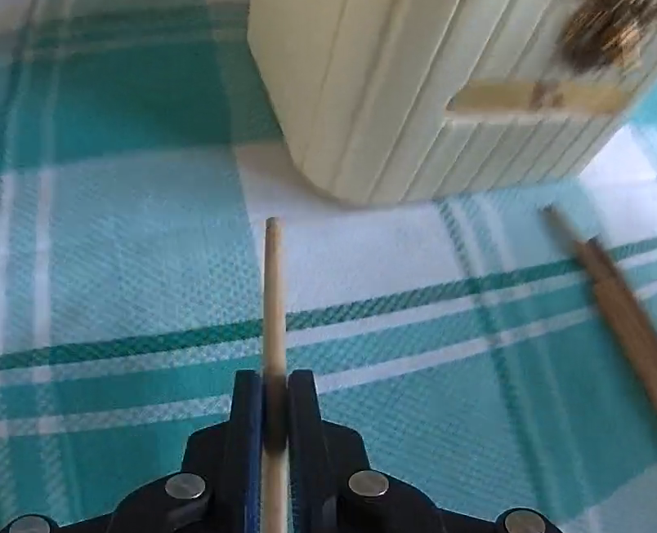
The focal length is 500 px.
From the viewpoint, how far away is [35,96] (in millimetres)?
182

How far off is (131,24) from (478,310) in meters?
0.20

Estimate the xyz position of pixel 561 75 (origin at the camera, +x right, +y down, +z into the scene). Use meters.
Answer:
(0.078, -0.061, 0.144)

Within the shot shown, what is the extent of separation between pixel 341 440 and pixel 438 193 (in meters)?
0.12

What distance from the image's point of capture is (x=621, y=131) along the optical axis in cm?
26.1

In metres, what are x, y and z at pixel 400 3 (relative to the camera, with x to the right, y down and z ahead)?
(0.019, -0.065, 0.113)

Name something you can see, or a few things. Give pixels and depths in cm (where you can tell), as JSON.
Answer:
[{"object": "pale wooden chopstick", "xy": [272, 288]}, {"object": "cream ribbed utensil holder", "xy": [437, 43], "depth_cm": 12.0}]

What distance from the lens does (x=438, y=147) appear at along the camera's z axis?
0.540 ft

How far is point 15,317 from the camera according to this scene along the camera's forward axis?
0.14m

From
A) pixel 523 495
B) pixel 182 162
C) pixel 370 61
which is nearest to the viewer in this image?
pixel 370 61

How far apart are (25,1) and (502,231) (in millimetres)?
268

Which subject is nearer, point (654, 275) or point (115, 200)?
point (115, 200)

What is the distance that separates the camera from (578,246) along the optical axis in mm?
205

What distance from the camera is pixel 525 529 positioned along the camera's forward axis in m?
0.07

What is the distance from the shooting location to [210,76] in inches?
8.11

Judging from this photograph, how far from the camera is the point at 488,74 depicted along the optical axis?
136 millimetres

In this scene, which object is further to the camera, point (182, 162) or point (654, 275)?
point (654, 275)

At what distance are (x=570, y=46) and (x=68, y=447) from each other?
19.3cm
